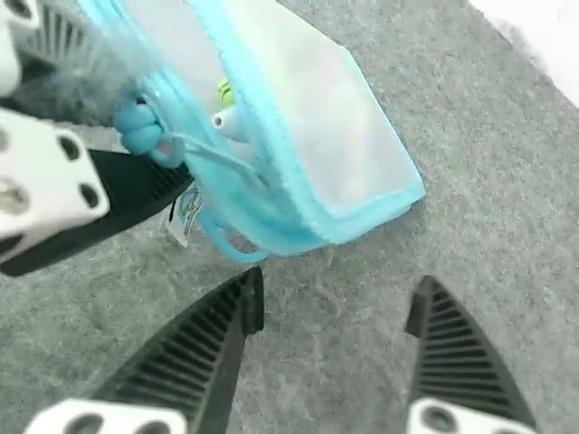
What's the z-distance of the small tag near (185,212) from the camera?
23 centimeters

How far back from the lens is the point at (559,322)?
27 centimeters

distance camera the point at (501,234)
29 centimeters

How much larger is the depth of the point at (519,159) than that of the point at (377,390)?
9 centimeters

Please tell me the depth of the point at (554,211) as seen from the camera.
30 centimeters

